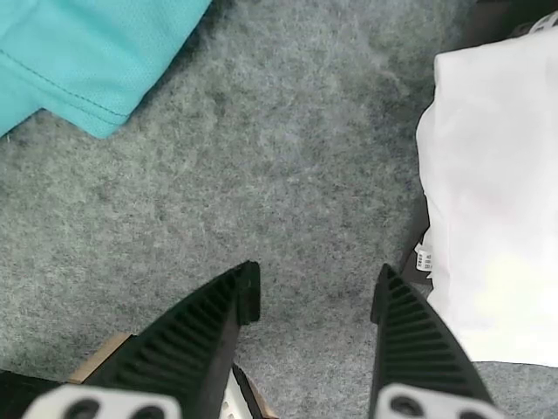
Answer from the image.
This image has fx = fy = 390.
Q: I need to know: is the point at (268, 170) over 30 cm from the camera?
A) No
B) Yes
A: A
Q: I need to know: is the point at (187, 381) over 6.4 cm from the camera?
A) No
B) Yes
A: B
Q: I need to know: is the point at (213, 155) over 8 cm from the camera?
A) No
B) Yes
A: B
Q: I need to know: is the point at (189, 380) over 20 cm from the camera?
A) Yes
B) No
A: B
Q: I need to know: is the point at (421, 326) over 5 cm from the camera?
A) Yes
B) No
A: A
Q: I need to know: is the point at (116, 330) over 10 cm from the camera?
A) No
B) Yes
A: B
